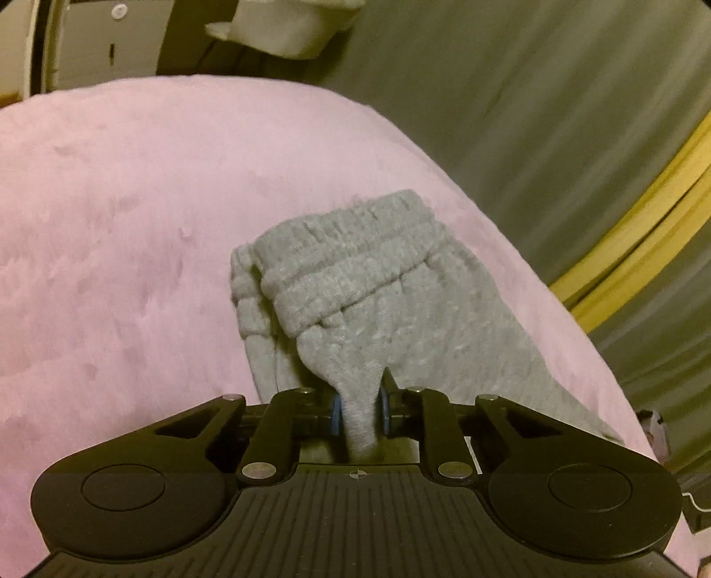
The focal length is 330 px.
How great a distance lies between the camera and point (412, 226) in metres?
0.20

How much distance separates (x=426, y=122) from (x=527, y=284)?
2.925 ft

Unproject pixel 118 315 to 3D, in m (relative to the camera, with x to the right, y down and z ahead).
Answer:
(-0.119, 0.009, 0.132)

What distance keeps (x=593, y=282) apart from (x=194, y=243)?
1.16 m

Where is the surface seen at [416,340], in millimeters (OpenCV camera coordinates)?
(28, 23, 170)

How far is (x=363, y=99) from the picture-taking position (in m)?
1.13

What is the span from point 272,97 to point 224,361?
1.174 ft

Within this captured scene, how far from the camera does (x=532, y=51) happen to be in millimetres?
713

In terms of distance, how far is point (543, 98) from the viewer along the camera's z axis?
2.525ft

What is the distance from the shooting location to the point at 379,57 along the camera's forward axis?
101.4 cm

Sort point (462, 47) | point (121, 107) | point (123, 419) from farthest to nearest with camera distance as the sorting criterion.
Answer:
1. point (462, 47)
2. point (121, 107)
3. point (123, 419)

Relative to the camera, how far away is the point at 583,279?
929 millimetres

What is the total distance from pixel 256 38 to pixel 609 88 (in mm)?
1088

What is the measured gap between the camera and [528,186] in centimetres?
92.6

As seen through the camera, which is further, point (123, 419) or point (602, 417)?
point (602, 417)

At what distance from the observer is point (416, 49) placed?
92.6cm

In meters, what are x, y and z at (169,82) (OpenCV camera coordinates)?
(-0.223, -0.249, 0.280)

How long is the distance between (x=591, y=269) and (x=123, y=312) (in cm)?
116.6

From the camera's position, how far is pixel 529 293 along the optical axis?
13.67 inches

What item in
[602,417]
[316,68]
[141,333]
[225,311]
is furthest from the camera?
[316,68]

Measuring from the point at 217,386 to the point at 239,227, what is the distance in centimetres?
10.9

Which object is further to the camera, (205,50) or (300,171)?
(205,50)
